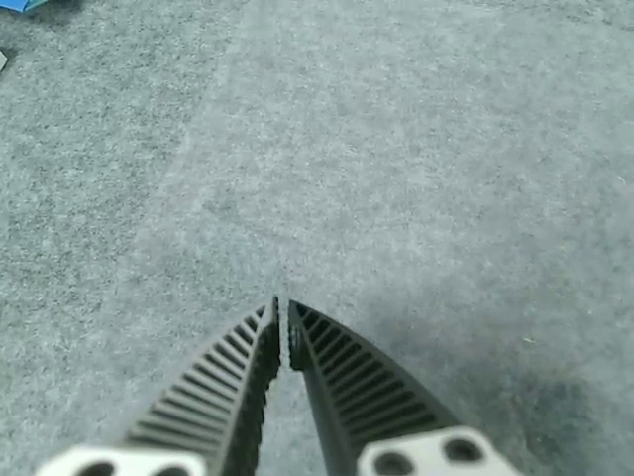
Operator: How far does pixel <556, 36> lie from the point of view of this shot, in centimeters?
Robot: 28.3
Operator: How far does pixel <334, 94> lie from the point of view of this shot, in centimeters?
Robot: 27.3
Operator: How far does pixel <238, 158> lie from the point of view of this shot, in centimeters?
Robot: 25.9
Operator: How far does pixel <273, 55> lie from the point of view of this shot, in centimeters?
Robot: 29.0
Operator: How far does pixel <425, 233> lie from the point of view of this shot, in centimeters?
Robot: 23.3
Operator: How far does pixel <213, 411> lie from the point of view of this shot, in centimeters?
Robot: 8.8
